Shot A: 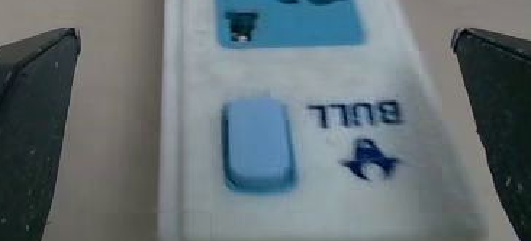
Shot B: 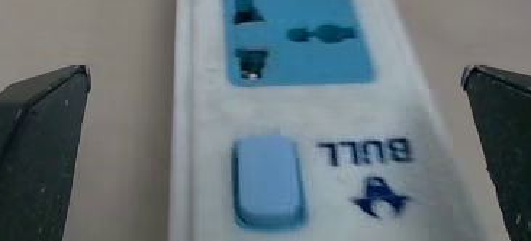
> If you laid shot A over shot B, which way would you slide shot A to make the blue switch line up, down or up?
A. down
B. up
A
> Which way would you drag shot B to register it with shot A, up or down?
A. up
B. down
A
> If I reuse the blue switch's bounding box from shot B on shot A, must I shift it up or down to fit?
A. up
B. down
A
